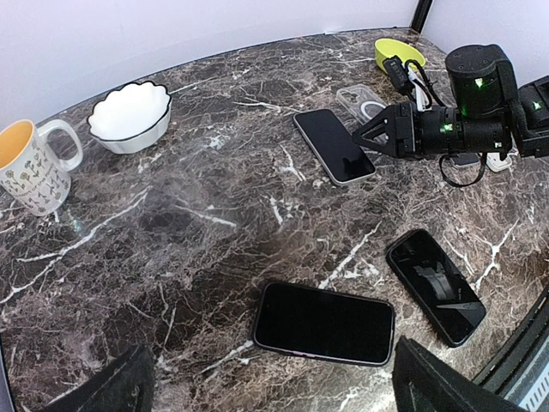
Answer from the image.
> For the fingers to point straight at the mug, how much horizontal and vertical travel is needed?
left 298mm; up 4mm
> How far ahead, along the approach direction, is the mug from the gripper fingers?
approx. 218mm
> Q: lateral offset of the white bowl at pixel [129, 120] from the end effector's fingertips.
left 228mm
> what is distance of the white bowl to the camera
approx. 426mm
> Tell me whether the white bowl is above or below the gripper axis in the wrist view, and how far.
up 42mm
